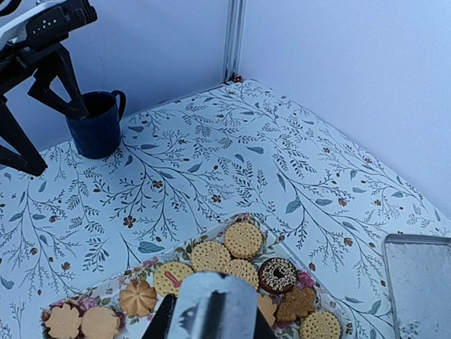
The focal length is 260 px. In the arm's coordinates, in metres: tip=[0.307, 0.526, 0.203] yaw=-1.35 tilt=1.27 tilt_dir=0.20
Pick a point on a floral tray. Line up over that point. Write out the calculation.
Floral tray: at (105, 294)
Where the gripper would land: (207, 303)
Error right in the picture ≈ -0.106 m
Error up in the picture ≈ 0.065 m
Picture right, in the arm's axes = (cos(yaw), sin(yaw)) = (cos(-1.35), sin(-1.35)) = (0.219, -0.976)
Picture up, in the arm's axes = (-sin(yaw), cos(yaw)) = (0.976, 0.219)
Move = error right · picture right + error up · picture up = -0.106 · (0.219, -0.976) + 0.065 · (0.976, 0.219) = (0.040, 0.118) m
Target = tip + move = (0.307, 0.526) + (0.040, 0.118) = (0.347, 0.644) m
Distance to move = √(0.040² + 0.118²) = 0.125 m
Lined up to begin with (within 0.02 m)? 0.125 ≥ 0.02, so no
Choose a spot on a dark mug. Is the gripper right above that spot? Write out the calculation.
Dark mug: at (95, 134)
Where the gripper would land: (207, 303)
Error right in the picture ≈ -0.161 m
Error up in the picture ≈ 0.287 m
Picture right, in the arm's axes = (cos(yaw), sin(yaw)) = (cos(-1.35), sin(-1.35)) = (0.219, -0.976)
Picture up, in the arm's axes = (-sin(yaw), cos(yaw)) = (0.976, 0.219)
Move = error right · picture right + error up · picture up = -0.161 · (0.219, -0.976) + 0.287 · (0.976, 0.219) = (0.245, 0.220) m
Target = tip + move = (0.307, 0.526) + (0.245, 0.220) = (0.552, 0.746) m
Distance to move = √(0.245² + 0.220²) = 0.329 m
Lined up (within 0.02 m)? 0.329 ≥ 0.02, so no
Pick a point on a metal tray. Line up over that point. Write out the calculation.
Metal tray: at (418, 260)
Where the gripper would land: (207, 303)
Error right in the picture ≈ 0.330 m
Error up in the picture ≈ 0.083 m
Picture right, in the arm's axes = (cos(yaw), sin(yaw)) = (cos(-1.35), sin(-1.35)) = (0.219, -0.976)
Picture up, in the arm's axes = (-sin(yaw), cos(yaw)) = (0.976, 0.219)
Move = error right · picture right + error up · picture up = 0.330 · (0.219, -0.976) + 0.083 · (0.976, 0.219) = (0.153, -0.304) m
Target = tip + move = (0.307, 0.526) + (0.153, -0.304) = (0.460, 0.222) m
Distance to move = √(0.153² + (-0.304)²) = 0.340 m
Lined up to begin with (within 0.02 m)? 0.340 ≥ 0.02, so no
